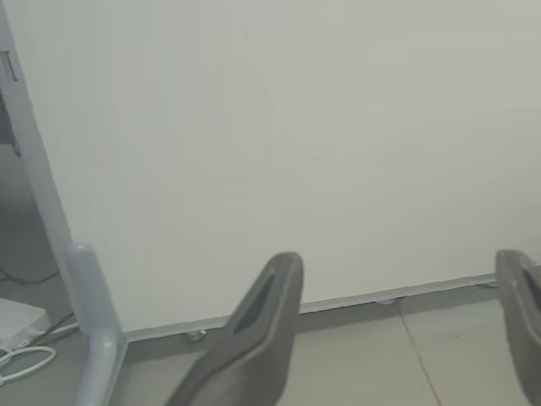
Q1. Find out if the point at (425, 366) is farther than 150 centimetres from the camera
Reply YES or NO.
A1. NO

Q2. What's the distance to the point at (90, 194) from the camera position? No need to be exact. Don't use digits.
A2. seventy-two centimetres

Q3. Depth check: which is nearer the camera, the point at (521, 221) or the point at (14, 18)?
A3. the point at (14, 18)

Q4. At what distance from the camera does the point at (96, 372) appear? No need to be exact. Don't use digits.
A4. seventy-six centimetres

